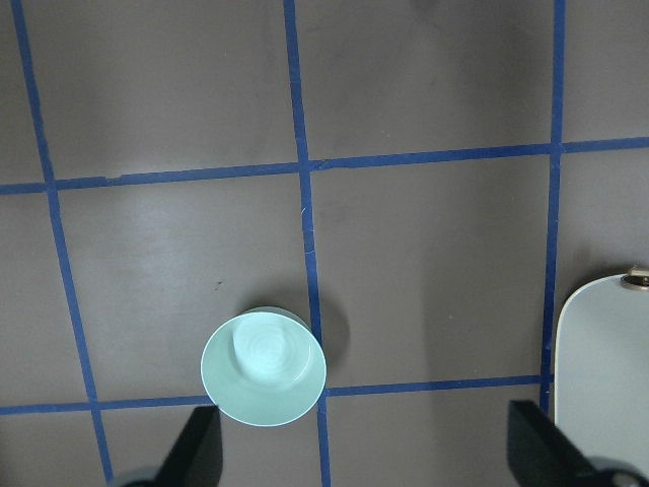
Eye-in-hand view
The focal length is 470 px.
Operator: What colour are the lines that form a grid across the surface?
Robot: Dark blue
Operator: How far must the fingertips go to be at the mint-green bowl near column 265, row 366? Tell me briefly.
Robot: 34.6 cm away.
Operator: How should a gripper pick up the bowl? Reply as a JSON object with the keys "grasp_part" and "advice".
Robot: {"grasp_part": "rim", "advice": "Place one finger inside and one outside the rim, close gently, and lift straight up."}
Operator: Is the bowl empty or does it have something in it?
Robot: Empty
